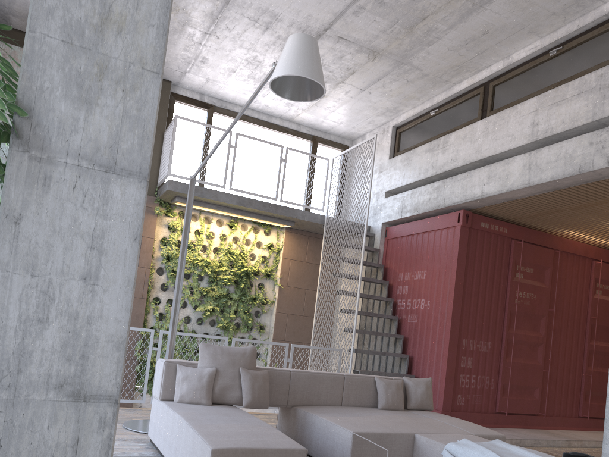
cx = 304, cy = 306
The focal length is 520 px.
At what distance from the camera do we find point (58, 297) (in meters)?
1.60

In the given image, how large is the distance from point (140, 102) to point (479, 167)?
664 centimetres

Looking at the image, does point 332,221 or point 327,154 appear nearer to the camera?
point 332,221

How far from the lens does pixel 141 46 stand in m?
1.70

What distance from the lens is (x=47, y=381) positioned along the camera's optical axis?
5.20ft

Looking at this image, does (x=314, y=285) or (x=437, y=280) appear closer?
(x=437, y=280)

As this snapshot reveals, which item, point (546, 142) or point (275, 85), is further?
point (546, 142)

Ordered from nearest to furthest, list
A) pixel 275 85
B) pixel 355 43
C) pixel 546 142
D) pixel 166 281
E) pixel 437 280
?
1. pixel 275 85
2. pixel 546 142
3. pixel 355 43
4. pixel 437 280
5. pixel 166 281

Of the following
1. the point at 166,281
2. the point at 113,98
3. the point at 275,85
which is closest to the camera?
the point at 113,98

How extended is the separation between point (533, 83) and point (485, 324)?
10.8 feet

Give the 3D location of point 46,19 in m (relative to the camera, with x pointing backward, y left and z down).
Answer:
(-1.58, 0.78, -0.87)

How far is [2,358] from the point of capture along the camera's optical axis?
1532 millimetres

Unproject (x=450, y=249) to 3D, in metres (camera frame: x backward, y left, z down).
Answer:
(-7.64, -2.14, -0.85)

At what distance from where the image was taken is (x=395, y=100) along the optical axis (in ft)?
28.0

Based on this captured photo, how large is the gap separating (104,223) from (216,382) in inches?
123

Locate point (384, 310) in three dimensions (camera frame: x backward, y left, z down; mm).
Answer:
(-8718, -1337, 53)

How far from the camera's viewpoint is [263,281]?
962 centimetres

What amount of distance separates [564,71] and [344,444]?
519cm

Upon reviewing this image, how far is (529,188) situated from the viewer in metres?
6.42

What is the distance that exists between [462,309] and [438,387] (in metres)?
1.17

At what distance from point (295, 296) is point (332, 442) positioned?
5.50 m

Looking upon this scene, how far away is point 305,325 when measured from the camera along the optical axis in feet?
32.2

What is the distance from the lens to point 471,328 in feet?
24.9
